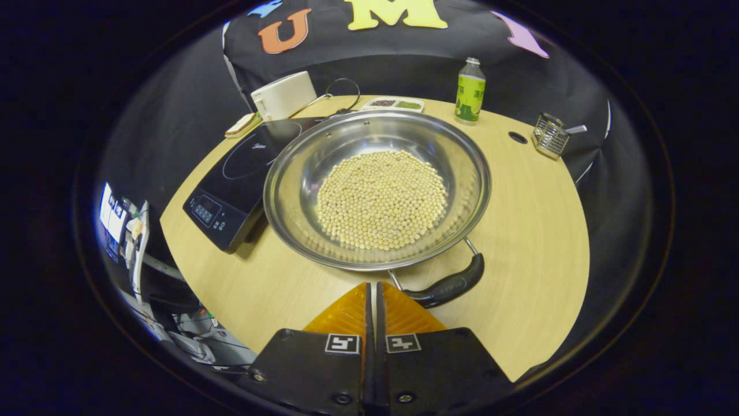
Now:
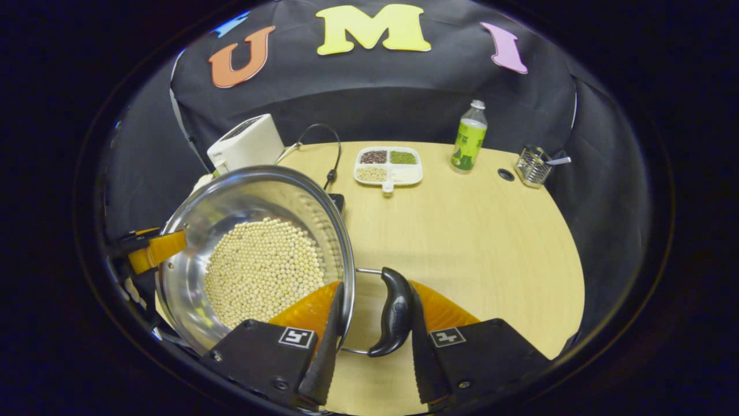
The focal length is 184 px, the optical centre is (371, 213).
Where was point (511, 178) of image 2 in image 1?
[524, 142]
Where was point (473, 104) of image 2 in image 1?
[468, 60]
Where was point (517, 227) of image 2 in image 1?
[508, 178]
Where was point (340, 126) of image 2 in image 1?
[366, 83]
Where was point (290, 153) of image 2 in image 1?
[320, 101]
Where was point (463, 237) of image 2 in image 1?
hidden
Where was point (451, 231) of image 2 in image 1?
hidden
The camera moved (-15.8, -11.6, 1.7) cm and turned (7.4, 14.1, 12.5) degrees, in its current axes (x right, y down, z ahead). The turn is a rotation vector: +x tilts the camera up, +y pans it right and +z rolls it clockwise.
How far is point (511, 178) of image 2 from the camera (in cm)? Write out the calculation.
Match in image 1: (524, 142)
Lens distortion: too large to triangulate
Depth by eye ≈ 41.5 cm
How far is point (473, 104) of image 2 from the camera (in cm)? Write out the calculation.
Match in image 1: (468, 60)
Lens distortion: too large to triangulate
Depth by eye ≈ 28.5 cm
